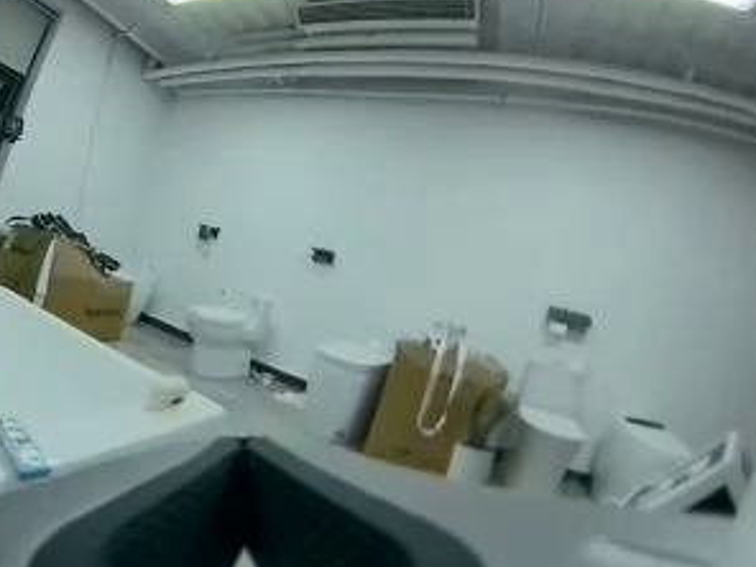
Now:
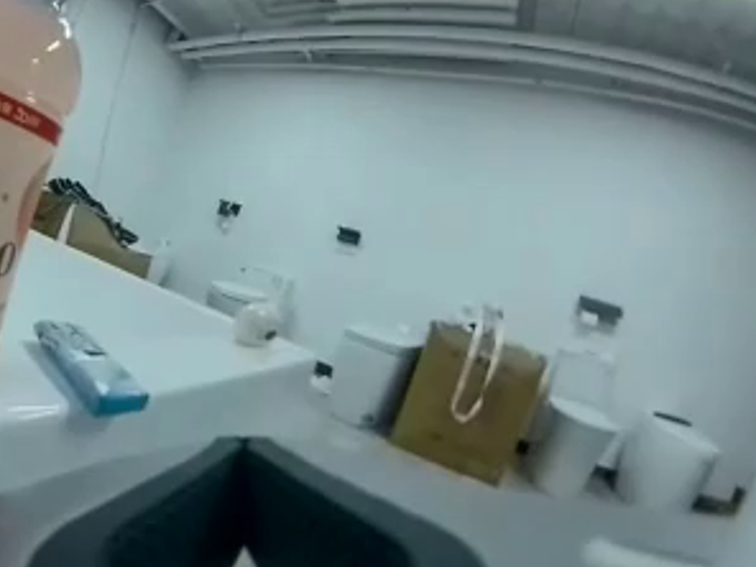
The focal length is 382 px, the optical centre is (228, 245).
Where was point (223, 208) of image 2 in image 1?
[203, 231]
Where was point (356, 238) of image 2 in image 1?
[330, 258]
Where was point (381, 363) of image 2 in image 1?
[350, 381]
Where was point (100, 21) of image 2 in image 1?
[79, 51]
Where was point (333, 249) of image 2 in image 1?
[308, 269]
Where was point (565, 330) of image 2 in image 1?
[535, 341]
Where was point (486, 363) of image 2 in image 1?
[450, 379]
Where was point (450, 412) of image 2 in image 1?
[417, 427]
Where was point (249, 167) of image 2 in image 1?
[225, 191]
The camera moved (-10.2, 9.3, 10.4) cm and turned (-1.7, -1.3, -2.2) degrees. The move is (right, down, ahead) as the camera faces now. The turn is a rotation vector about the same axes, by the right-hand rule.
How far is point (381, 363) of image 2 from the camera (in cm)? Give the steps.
Match in image 1: (350, 381)
Lens distortion: too large to triangulate
Depth by eye ~ 169.5 cm
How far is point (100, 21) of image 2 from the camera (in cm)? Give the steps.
Match in image 1: (79, 51)
Lens distortion: too large to triangulate
Depth by eye ~ 295.0 cm
